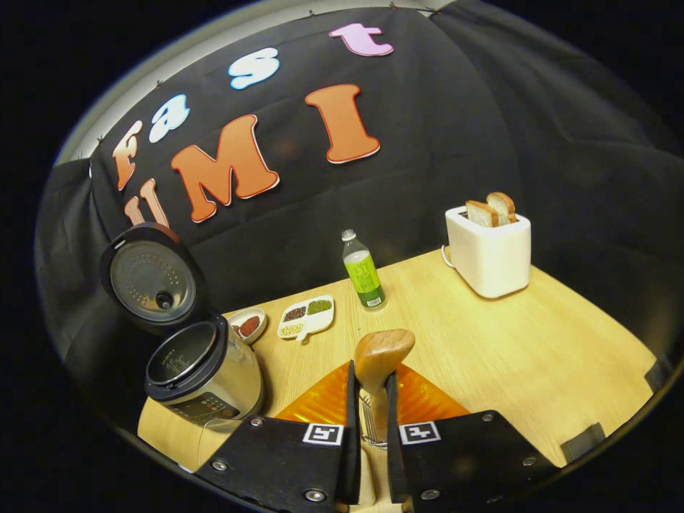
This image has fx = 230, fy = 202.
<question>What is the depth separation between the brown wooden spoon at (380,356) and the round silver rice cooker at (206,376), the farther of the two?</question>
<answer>The round silver rice cooker at (206,376) is 126 mm farther back.</answer>
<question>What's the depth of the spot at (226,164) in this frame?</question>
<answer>About 631 mm from the camera.</answer>
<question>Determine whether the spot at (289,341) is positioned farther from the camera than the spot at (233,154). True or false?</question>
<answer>false</answer>
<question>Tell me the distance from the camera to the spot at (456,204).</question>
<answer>It's about 664 mm away.</answer>
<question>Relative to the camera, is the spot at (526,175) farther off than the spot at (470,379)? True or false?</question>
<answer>true</answer>
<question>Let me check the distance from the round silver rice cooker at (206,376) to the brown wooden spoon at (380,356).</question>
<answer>I get 276 mm.</answer>
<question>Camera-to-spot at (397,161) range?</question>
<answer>Maybe 624 mm.</answer>
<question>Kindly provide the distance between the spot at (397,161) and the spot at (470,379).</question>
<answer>657 mm</answer>
